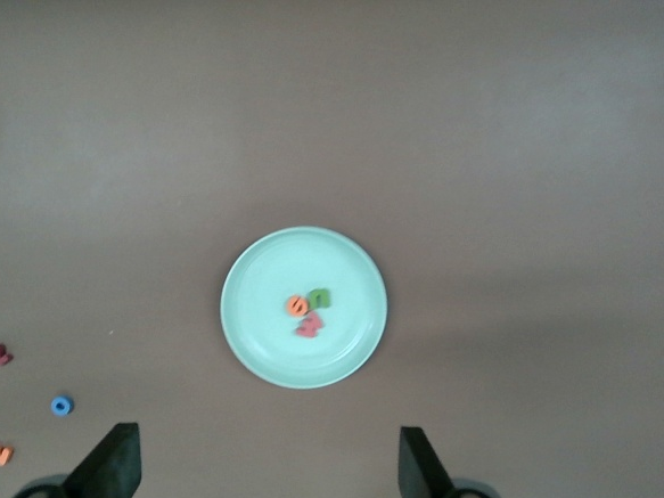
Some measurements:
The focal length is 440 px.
Tell me how much farther the gripper must advance to line up with the blue plate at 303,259. Report lengths in cm. Answer: 38.1 cm.
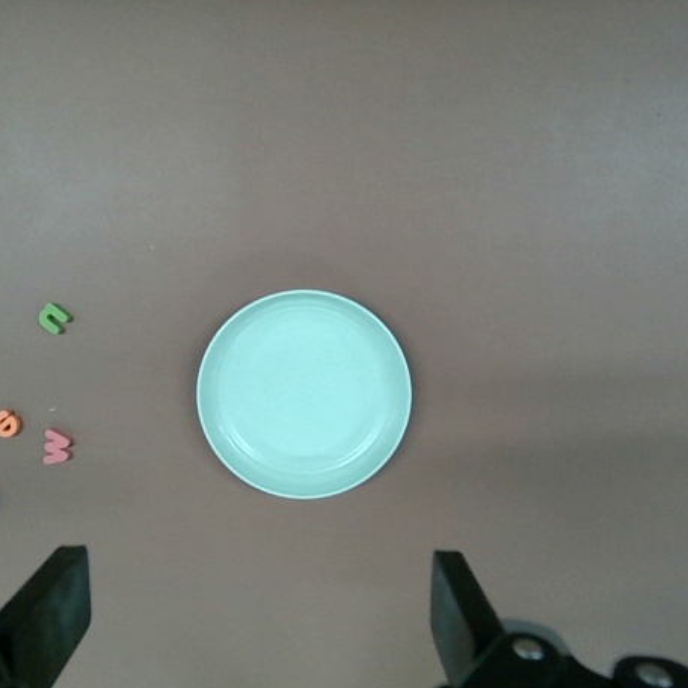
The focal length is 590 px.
Tell me how much farther the gripper must advance to line up with the blue plate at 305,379. Report lengths in cm. Answer: 39.6 cm.
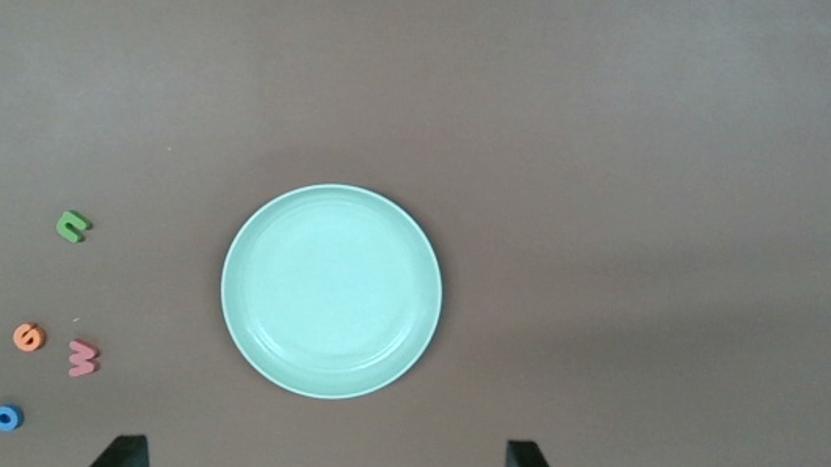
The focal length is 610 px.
Tell me how much farther the gripper must advance to line up with the blue plate at 331,278. Report lengths in cm. Answer: 40.2 cm.
